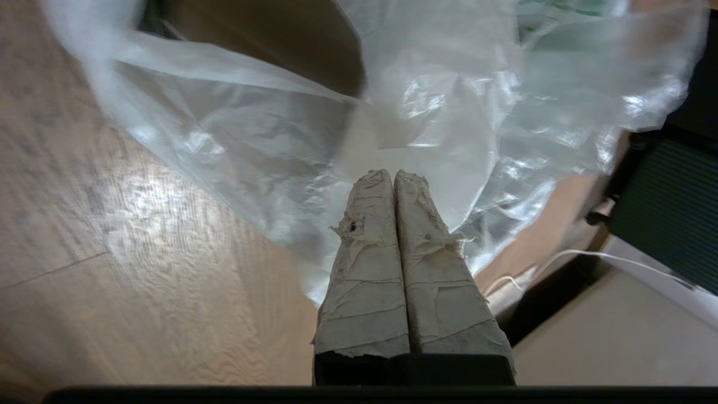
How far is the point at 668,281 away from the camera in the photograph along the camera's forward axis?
1425mm

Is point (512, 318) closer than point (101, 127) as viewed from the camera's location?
No

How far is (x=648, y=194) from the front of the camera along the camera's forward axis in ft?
3.962

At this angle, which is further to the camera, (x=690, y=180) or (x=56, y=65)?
(x=690, y=180)

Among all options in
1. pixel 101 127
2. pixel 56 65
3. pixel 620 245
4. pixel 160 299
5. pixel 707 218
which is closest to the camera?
pixel 56 65

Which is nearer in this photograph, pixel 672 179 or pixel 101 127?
pixel 101 127

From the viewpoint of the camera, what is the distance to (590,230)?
1.519 metres

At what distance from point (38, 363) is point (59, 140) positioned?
310 mm

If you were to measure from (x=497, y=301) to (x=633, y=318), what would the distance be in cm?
57.9

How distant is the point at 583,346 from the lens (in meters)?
1.308

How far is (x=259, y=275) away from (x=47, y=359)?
0.282 metres

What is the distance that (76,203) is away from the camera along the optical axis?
375 millimetres

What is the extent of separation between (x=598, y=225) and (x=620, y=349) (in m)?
0.511

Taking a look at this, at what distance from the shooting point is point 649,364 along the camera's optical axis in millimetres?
1239

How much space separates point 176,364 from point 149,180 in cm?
35.5

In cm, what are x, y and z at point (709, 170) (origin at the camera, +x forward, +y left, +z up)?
(105.7, -104.2, 10.1)

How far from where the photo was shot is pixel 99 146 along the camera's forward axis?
0.359m

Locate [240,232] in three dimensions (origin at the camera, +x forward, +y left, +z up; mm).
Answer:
(522, 173, -41)

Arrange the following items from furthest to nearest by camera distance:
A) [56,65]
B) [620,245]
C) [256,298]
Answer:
1. [620,245]
2. [256,298]
3. [56,65]

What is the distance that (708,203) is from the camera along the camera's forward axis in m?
1.081

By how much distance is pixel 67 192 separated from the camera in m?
0.364

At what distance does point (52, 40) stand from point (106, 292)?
299mm

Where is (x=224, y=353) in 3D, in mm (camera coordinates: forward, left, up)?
(651, 246, -271)
